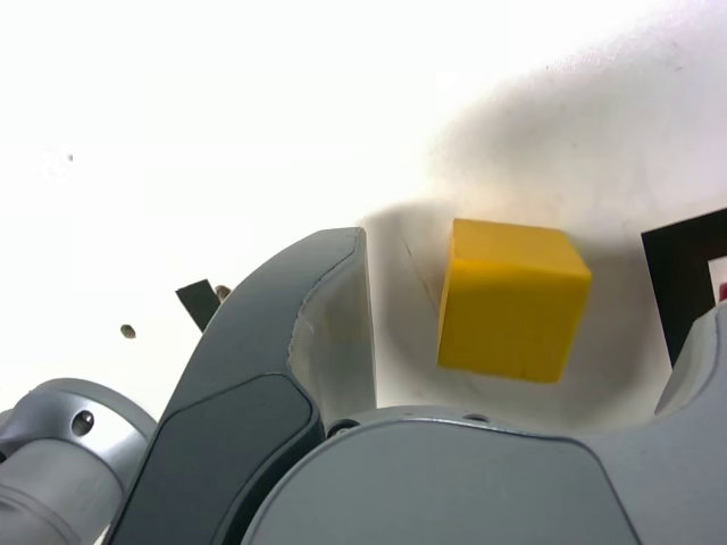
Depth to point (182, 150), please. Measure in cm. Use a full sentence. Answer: The range from the camera to point (182, 150) is 17.9 cm.
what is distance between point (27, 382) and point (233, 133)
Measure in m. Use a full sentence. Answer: The actual distance between point (27, 382) and point (233, 133) is close to 0.209 m.
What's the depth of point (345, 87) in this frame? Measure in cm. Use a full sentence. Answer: The camera sees point (345, 87) at a depth of 15.7 cm.
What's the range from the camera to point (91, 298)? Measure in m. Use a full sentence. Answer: The camera sees point (91, 298) at a depth of 0.222 m.
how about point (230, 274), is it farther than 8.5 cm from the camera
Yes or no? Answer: yes
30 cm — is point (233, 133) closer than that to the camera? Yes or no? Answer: yes
